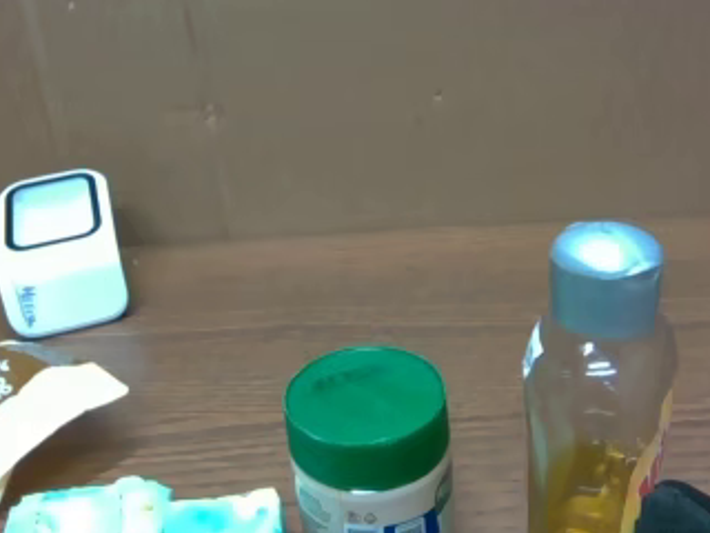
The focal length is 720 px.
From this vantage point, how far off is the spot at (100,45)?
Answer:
approximately 58.2 cm
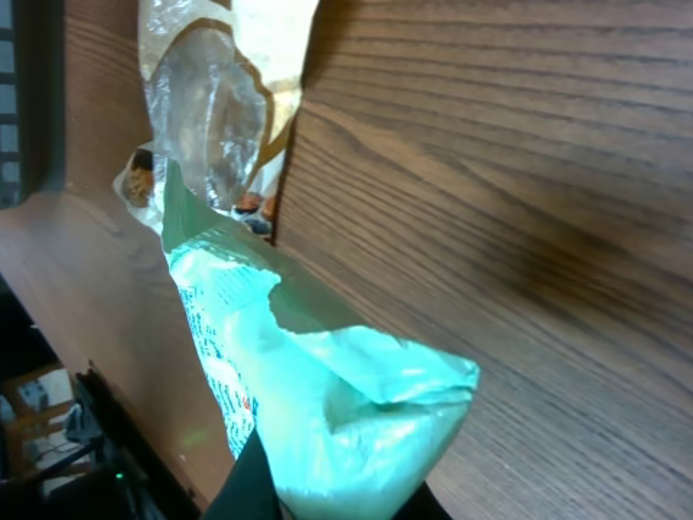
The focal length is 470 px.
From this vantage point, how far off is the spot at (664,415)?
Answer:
approximately 16.2 cm
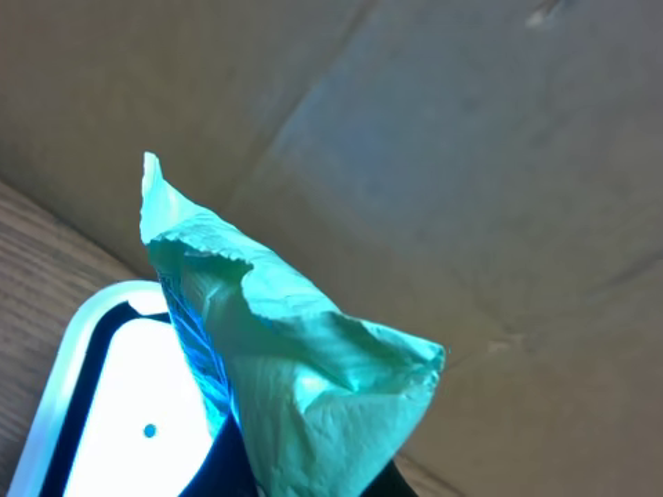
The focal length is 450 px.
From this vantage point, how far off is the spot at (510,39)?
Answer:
approximately 14.2 cm
